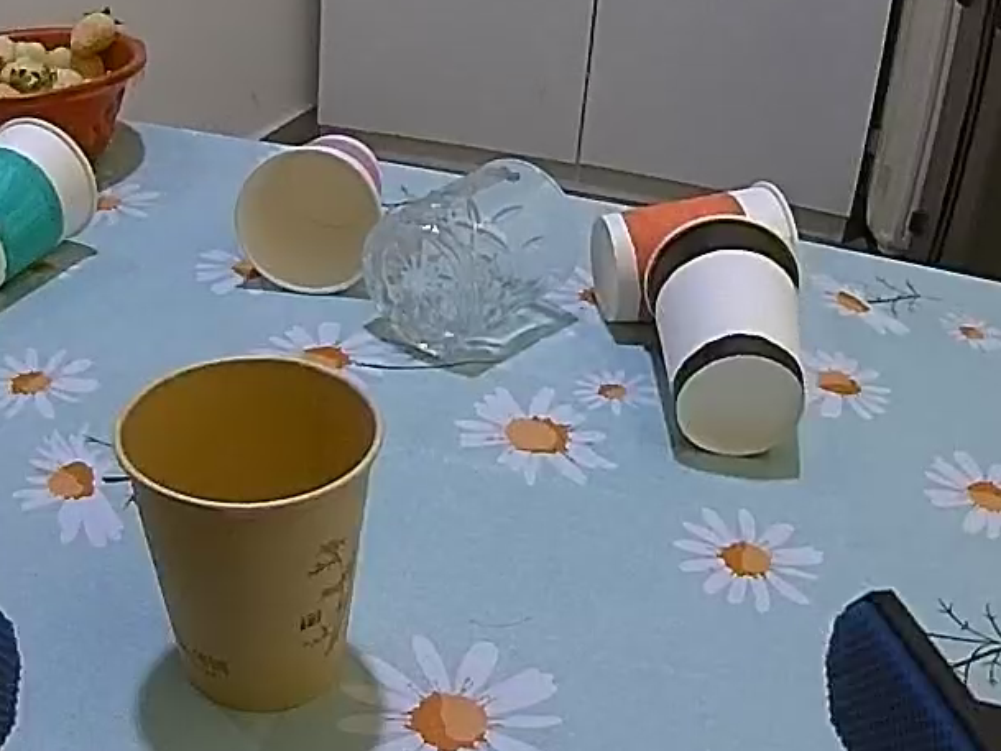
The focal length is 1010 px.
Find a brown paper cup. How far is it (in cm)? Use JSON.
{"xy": [249, 457], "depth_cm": 29.4}
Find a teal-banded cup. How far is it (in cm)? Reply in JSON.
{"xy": [20, 198], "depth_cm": 48.3}
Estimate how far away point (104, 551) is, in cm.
33.9
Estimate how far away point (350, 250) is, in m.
0.508
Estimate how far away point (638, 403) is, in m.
0.441
